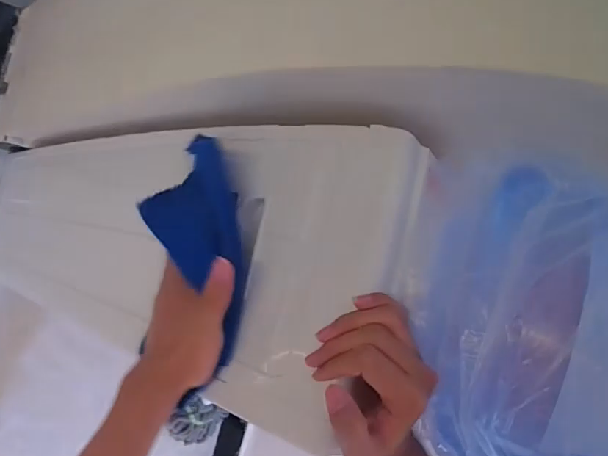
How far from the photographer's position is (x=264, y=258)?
353mm

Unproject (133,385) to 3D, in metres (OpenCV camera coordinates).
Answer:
(-0.129, 0.120, 0.312)

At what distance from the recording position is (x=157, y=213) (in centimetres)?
34.4

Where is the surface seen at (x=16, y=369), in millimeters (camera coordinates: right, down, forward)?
(-573, 274, 738)

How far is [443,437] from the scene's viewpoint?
0.280 meters

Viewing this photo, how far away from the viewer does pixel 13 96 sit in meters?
0.654

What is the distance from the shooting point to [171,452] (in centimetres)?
116.6

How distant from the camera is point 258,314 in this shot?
1.116ft

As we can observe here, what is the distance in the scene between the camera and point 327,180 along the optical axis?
35.3cm

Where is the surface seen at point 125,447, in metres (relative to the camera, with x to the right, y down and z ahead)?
(-0.125, 0.158, 0.280)

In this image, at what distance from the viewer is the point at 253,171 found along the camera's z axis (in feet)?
1.242

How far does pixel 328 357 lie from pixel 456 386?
0.087 m

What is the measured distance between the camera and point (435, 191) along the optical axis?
325mm
